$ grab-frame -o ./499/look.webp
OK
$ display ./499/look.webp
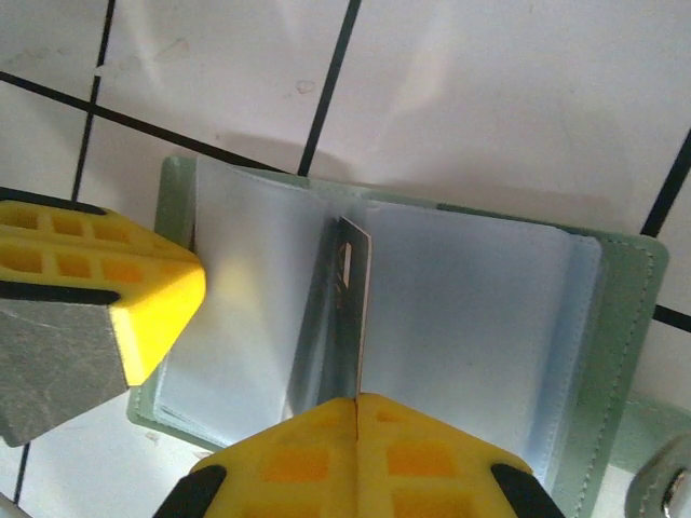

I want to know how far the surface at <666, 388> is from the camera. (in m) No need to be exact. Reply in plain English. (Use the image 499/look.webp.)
The depth is 0.11 m.
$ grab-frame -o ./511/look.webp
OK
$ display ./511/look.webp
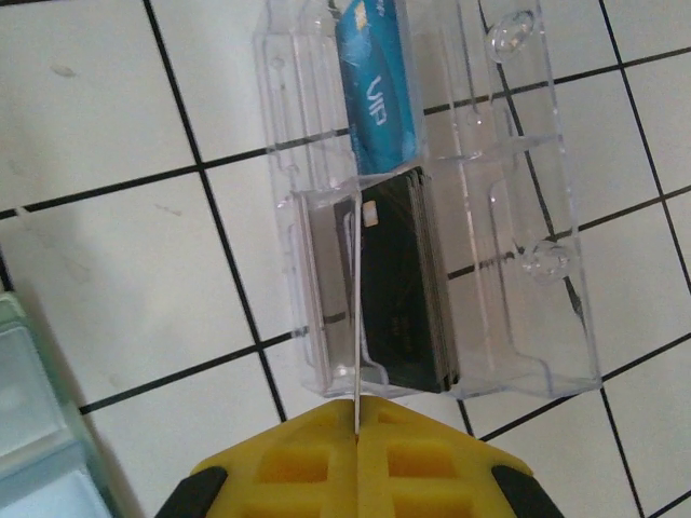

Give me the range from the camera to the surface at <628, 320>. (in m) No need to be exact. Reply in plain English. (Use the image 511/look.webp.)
Around 0.29 m.
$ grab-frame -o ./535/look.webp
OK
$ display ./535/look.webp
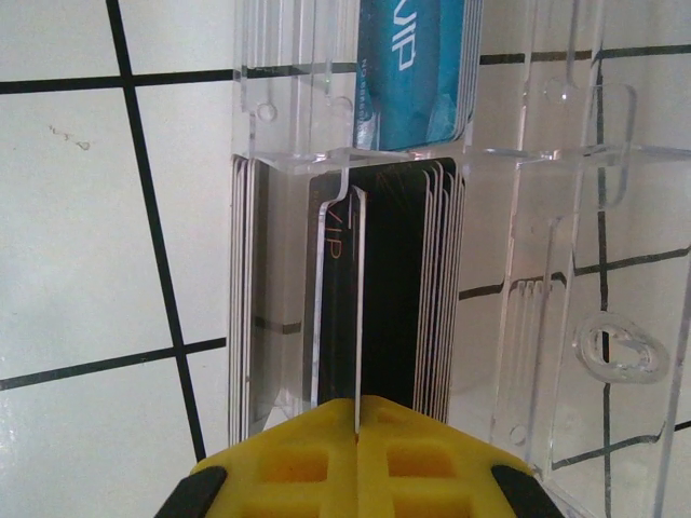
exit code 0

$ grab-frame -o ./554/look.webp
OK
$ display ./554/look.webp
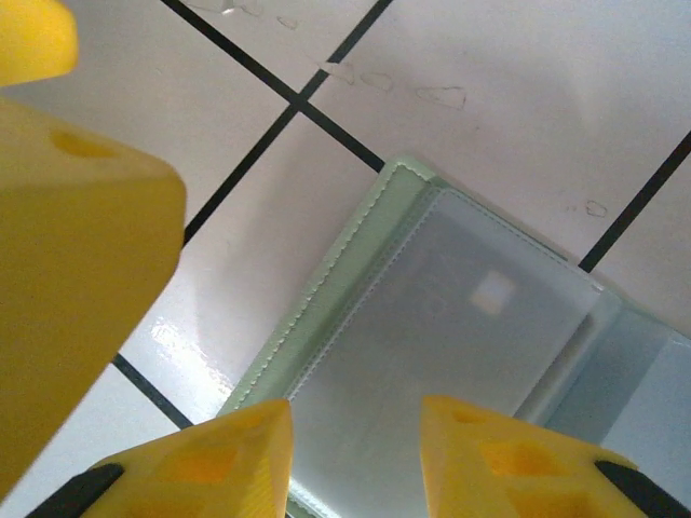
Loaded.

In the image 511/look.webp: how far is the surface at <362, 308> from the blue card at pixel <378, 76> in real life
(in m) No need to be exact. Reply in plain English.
Just about 0.11 m.
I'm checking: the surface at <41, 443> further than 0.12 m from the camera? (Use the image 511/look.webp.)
Yep
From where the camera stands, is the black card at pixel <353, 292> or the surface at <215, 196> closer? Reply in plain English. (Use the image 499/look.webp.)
the black card at pixel <353, 292>
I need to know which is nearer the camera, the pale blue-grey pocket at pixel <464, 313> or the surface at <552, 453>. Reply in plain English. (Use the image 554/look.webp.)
It looks like the surface at <552, 453> is nearer.
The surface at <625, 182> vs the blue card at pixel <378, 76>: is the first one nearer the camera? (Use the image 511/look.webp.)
Nope
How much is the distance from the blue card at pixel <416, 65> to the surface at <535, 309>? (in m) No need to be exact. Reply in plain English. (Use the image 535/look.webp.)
Roughly 0.14 m in a straight line.
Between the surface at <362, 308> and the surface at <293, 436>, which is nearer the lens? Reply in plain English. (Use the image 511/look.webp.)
the surface at <293, 436>
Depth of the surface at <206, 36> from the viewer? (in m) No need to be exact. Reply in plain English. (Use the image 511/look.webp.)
The surface at <206, 36> sits about 0.23 m away.
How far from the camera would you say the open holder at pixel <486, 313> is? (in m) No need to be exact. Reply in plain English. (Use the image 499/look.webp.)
It's about 0.11 m away.
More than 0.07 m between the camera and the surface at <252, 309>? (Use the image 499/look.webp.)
Yep
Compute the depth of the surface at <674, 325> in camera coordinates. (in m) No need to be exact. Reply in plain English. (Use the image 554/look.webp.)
It's about 0.12 m away.
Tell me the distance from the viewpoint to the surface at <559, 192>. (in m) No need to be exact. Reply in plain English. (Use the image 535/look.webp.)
About 0.20 m.
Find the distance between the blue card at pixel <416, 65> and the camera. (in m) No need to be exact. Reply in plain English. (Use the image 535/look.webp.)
Depth: 0.11 m.
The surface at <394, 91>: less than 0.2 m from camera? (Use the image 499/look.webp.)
Yep
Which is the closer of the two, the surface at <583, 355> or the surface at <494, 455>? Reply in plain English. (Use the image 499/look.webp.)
The surface at <494, 455> sits closer.
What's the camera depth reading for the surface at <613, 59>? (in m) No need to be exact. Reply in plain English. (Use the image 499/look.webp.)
The camera is 0.11 m from the surface at <613, 59>.
